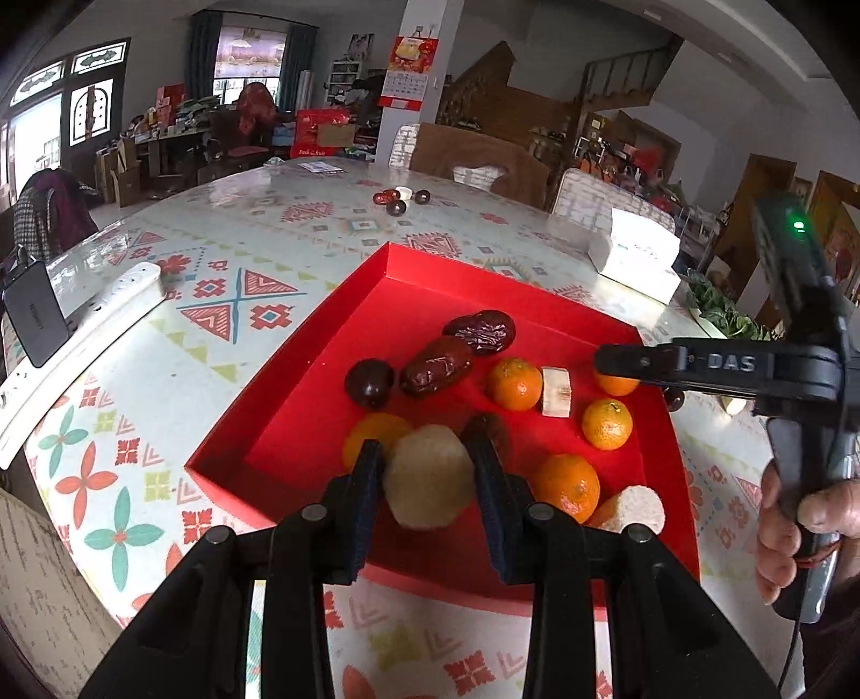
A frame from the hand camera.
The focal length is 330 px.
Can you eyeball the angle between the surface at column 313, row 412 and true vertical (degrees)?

90

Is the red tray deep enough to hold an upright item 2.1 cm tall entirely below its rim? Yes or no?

yes

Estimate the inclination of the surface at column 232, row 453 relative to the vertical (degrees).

3

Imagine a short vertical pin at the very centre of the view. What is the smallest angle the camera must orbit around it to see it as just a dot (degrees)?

50

